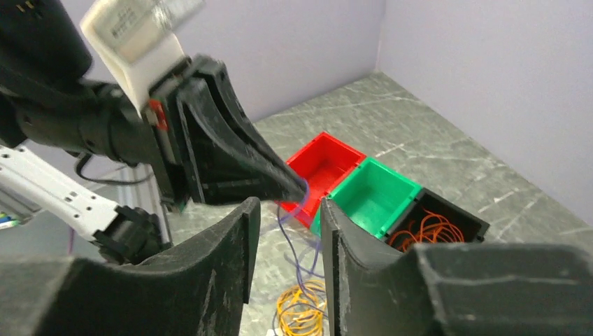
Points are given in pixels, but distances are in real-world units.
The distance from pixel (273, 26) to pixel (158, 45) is 61 centimeters.
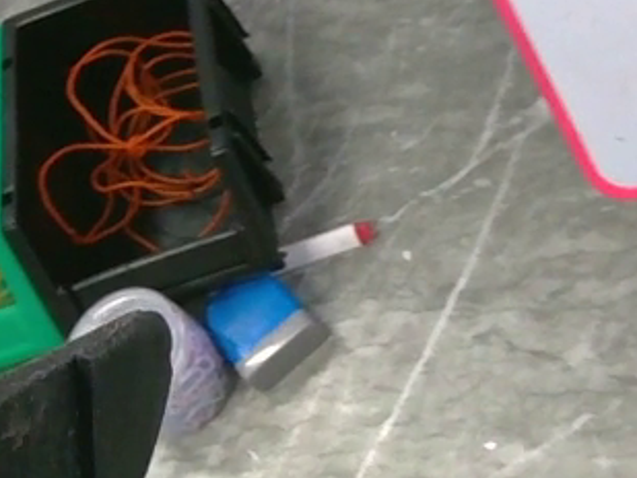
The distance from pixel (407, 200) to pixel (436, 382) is 10 centimeters.
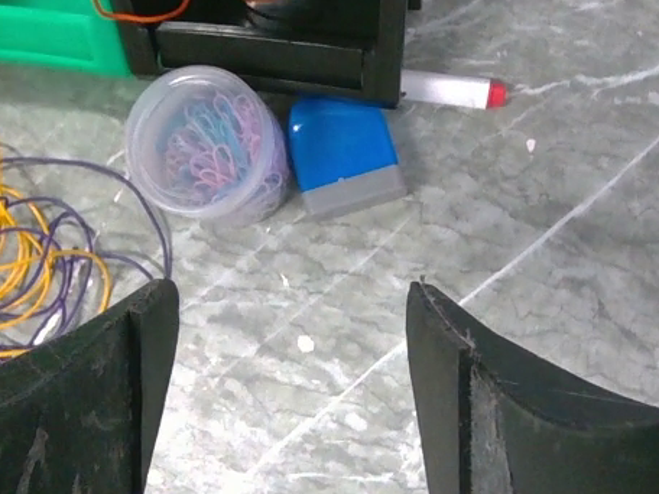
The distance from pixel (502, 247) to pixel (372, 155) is 7 centimeters.
